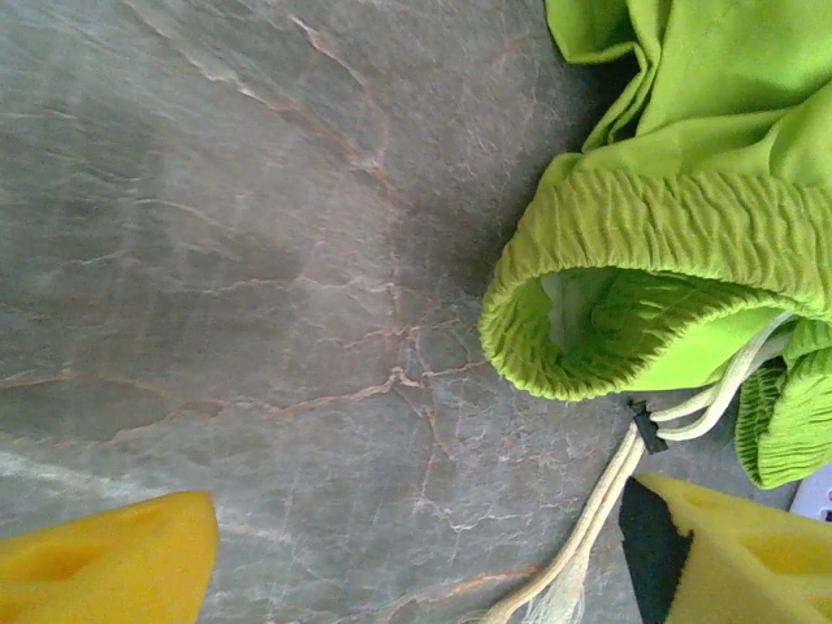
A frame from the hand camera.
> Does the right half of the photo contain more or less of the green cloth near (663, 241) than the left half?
more
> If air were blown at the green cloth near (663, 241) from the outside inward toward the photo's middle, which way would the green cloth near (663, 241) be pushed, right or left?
left
